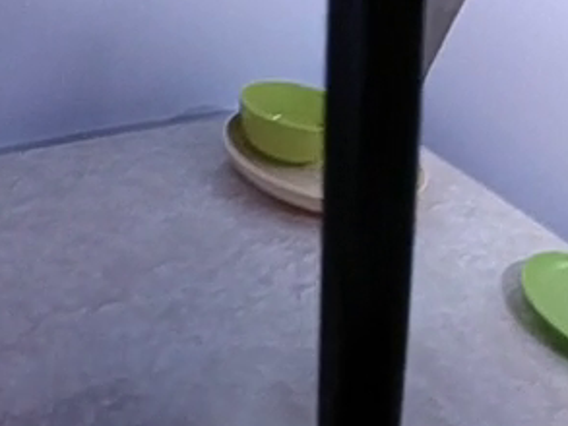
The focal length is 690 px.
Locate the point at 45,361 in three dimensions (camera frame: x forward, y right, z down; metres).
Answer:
(0.385, -0.143, 0.086)

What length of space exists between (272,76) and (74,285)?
42.9 centimetres

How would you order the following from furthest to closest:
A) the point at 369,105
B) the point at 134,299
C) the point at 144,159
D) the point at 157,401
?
the point at 144,159, the point at 134,299, the point at 157,401, the point at 369,105

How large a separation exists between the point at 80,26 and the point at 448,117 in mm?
458

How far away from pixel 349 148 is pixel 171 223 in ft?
1.596

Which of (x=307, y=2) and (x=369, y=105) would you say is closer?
(x=369, y=105)

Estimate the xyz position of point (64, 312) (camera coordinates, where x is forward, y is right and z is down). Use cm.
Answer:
(42.4, -14.2, 6.2)

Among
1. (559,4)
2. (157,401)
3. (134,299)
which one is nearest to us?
(157,401)

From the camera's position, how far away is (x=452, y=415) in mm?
417

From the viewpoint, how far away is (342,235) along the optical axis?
0.062m

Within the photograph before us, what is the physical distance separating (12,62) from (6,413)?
34.5cm

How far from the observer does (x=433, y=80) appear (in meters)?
0.840

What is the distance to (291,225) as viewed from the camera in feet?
1.874

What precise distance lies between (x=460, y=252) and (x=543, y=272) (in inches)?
3.02

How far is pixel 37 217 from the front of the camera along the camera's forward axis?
50.5 cm

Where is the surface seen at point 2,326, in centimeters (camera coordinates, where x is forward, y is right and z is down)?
(40.1, -17.7, 6.8)

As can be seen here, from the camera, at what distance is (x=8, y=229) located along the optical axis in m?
0.485

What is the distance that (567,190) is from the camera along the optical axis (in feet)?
2.395

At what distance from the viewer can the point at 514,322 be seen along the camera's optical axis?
0.522 m

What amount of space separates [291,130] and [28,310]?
29.2 cm

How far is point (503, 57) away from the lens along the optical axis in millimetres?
760

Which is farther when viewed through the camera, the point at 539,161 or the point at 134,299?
the point at 539,161

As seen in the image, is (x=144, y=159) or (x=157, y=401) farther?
(x=144, y=159)
